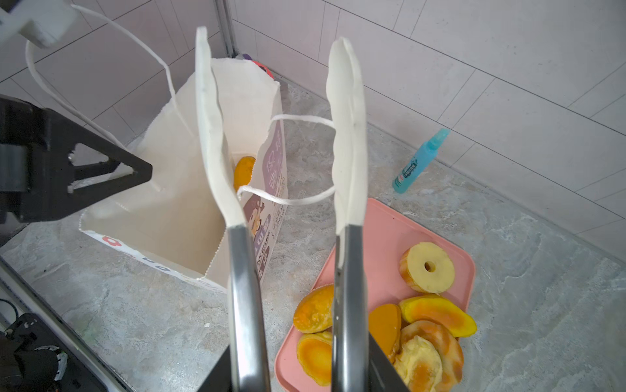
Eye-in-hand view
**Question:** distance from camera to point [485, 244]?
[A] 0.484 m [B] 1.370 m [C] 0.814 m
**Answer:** [A] 0.484 m

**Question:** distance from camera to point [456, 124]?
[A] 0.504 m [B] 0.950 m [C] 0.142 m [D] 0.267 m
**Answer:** [A] 0.504 m

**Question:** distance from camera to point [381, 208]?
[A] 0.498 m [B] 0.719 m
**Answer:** [A] 0.498 m

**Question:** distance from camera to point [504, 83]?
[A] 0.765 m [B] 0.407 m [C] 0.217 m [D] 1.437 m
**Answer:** [B] 0.407 m

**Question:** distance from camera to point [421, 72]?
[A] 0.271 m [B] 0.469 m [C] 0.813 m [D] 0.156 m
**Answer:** [B] 0.469 m

